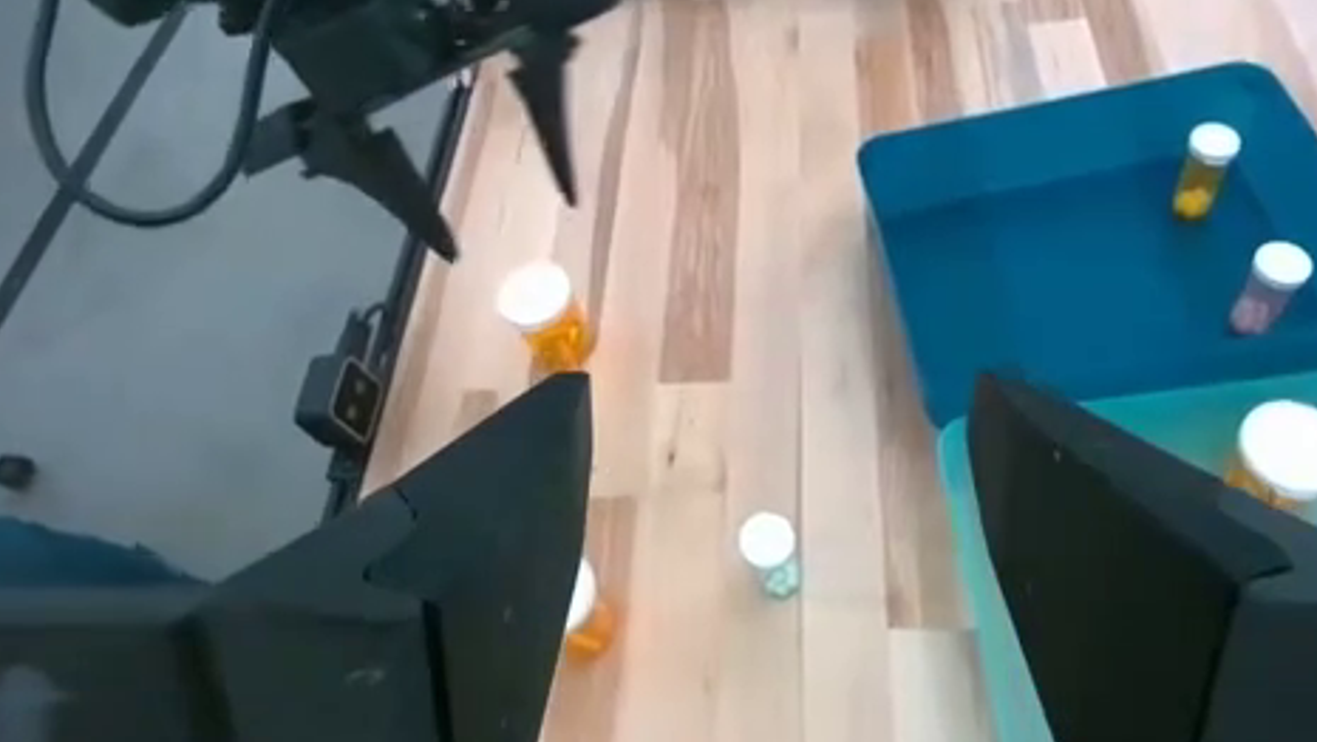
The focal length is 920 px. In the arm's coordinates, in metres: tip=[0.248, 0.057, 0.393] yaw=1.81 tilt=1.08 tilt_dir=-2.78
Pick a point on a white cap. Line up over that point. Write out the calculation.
White cap: pixel (1292, 437)
Spot straight below the gripper: below the image
Offset right in the image ≈ 0.201 m
Offset up in the image ≈ 0.155 m
Image right, in the arm's axes = (cos(yaw), sin(yaw)) = (cos(1.81), sin(1.81)) = (-0.237, 0.972)
Image up, in the arm's axes = (-sin(yaw), cos(yaw)) = (-0.972, -0.237)
Move = offset right × image right + offset up × image up = 0.201 × (-0.237, 0.972) + 0.155 × (-0.972, -0.237) = (-0.198, 0.159) m
Goal = tip + move = (0.248, 0.057) + (-0.198, 0.159) = (0.050, 0.216) m
Length of the move = √((-0.198)² + 0.159²) = 0.254 m
Lined up before the move (within 0.02 m)? 0.254 ≥ 0.02, so no
